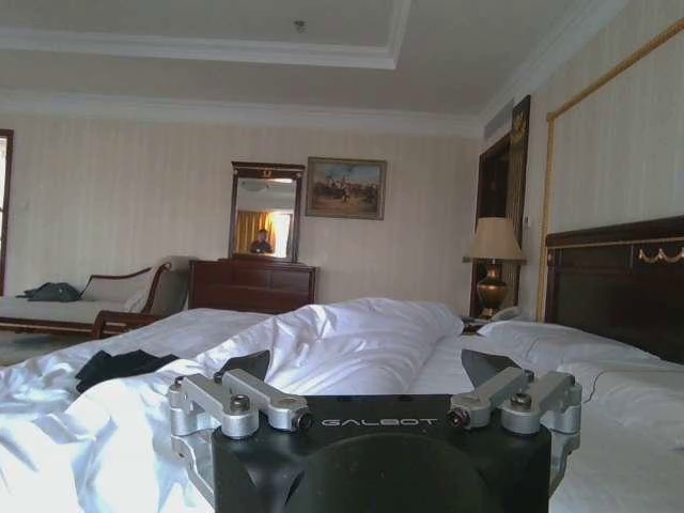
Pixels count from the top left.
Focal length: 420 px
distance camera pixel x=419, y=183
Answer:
4.28 m
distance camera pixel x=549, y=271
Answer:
2.48 m
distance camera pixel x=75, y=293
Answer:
4.16 m
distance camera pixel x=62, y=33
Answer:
3.31 m
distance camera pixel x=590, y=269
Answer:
2.11 m
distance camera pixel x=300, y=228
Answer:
4.30 m
